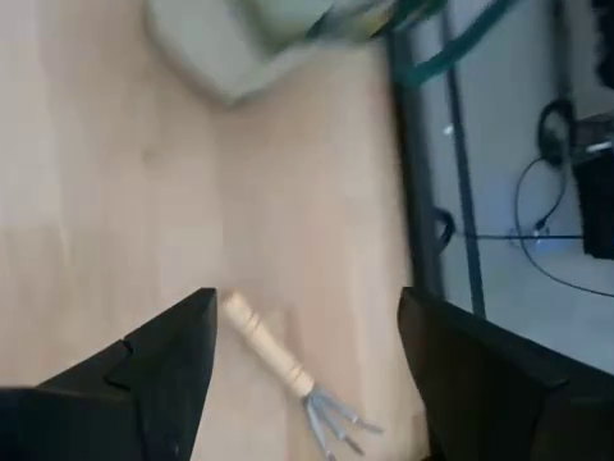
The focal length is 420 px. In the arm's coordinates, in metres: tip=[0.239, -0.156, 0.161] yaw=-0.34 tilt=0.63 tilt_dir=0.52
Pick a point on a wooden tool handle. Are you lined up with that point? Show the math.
Wooden tool handle: pixel (244, 319)
Spot straight below the gripper: (168, 288)
Error right in the picture ≈ 0.052 m
Error up in the picture ≈ -0.022 m
Picture right, in the arm's axes = (cos(yaw), sin(yaw)) = (cos(-0.34), sin(-0.34)) = (0.943, -0.333)
Picture up, in the arm's axes = (-sin(yaw), cos(yaw)) = (0.333, 0.943)
Move = error right × picture right + error up × picture up = 0.052 × (0.943, -0.333) + (-0.022) × (0.333, 0.943) = (0.042, -0.038) m
Goal = tip + move = (0.239, -0.156) + (0.042, -0.038) = (0.281, -0.194) m
Length of the move = √(0.042² + (-0.038)²) = 0.057 m
Lined up (within 0.02 m)? 0.057 ≥ 0.02, so no
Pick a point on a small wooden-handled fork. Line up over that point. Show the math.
Small wooden-handled fork: pixel (321, 405)
Spot straight below the gripper: (168, 288)
Error right in the picture ≈ 0.114 m
Error up in the picture ≈ -0.087 m
Picture right, in the arm's axes = (cos(yaw), sin(yaw)) = (cos(-0.34), sin(-0.34)) = (0.943, -0.333)
Picture up, in the arm's axes = (-sin(yaw), cos(yaw)) = (0.333, 0.943)
Move = error right × picture right + error up × picture up = 0.114 × (0.943, -0.333) + (-0.087) × (0.333, 0.943) = (0.079, -0.120) m
Goal = tip + move = (0.239, -0.156) + (0.079, -0.120) = (0.318, -0.276) m
Length of the move = √(0.079² + (-0.120)²) = 0.144 m
Lined up to begin with (within 0.02 m)? 0.144 ≥ 0.02, so no
